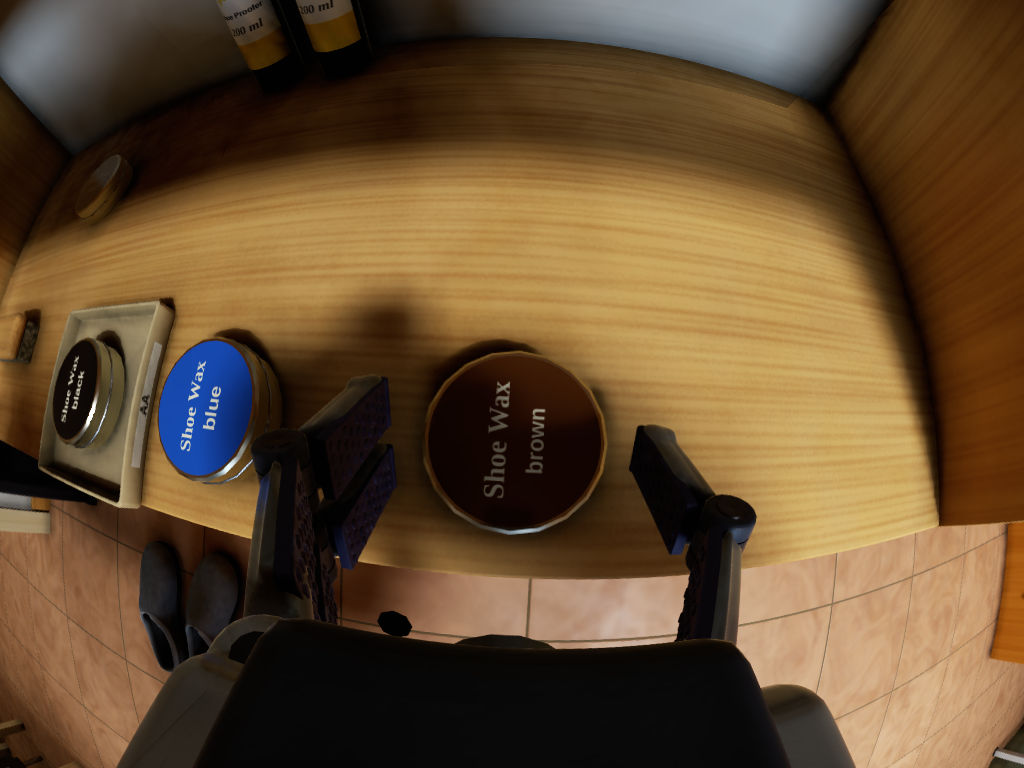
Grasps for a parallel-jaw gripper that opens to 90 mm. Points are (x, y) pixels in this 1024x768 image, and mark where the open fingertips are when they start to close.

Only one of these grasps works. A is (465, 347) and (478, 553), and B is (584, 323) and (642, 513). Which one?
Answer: A

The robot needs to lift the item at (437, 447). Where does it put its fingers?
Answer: [[409, 435], [618, 452]]

